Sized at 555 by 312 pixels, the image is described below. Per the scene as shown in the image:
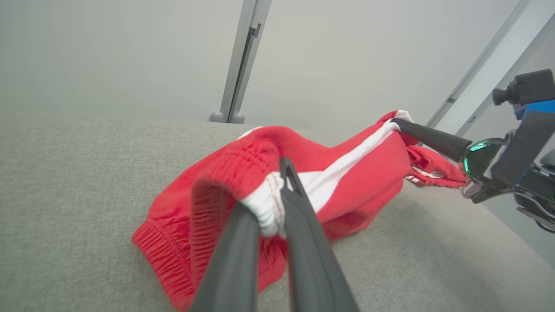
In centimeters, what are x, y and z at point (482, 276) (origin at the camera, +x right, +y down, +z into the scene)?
(26.2, 16.4, 25.6)

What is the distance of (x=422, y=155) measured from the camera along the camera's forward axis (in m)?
0.41

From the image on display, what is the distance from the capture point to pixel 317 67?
0.68m

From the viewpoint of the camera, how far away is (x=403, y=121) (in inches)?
10.41

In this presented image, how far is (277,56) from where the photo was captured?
0.61 m

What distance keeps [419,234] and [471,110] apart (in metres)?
1.02

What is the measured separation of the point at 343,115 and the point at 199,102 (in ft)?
1.78

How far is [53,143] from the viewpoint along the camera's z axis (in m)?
0.20

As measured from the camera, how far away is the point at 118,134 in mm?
243

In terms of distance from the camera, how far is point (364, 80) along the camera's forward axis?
0.77 metres

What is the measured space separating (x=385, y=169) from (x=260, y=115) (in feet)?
1.79

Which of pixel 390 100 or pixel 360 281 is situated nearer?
pixel 360 281

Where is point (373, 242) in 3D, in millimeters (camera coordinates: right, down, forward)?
(107, 103, 232)

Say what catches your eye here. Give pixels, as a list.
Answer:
- elastic (269, 208)

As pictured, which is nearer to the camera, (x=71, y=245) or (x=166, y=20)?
(x=71, y=245)

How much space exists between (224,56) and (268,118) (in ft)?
0.82

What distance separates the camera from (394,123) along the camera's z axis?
0.866 feet

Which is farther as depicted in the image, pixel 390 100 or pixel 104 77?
pixel 390 100
